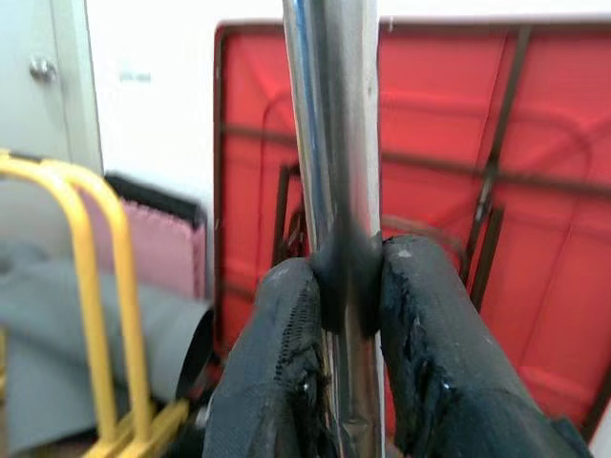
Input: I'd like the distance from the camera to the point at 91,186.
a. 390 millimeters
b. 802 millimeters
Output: b.
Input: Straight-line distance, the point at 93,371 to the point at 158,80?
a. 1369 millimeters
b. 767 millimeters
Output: b.
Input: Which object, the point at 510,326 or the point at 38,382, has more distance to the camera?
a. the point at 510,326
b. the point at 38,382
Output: b.
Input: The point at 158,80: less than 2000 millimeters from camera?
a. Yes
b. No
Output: a.
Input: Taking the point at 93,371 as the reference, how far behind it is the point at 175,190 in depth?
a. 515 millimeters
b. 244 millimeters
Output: b.
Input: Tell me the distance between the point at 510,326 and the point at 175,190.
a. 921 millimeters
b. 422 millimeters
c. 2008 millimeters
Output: a.
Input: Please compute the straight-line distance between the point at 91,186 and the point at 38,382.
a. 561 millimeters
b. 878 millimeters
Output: a.
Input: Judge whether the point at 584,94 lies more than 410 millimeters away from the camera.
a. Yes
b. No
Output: a.
